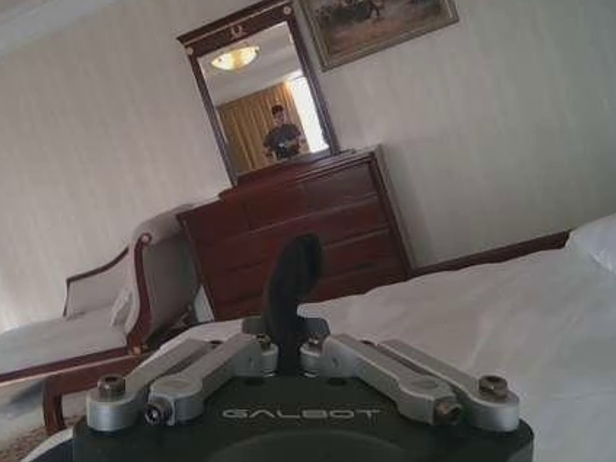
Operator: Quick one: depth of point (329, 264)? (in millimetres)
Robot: around 3058 millimetres
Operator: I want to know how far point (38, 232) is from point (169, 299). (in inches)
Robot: around 53.5 inches
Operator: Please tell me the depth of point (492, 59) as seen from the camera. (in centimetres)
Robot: around 320.1 centimetres
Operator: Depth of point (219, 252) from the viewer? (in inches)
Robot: around 126.4 inches
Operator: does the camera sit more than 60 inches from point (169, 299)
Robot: yes
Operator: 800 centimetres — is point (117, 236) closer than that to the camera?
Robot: yes
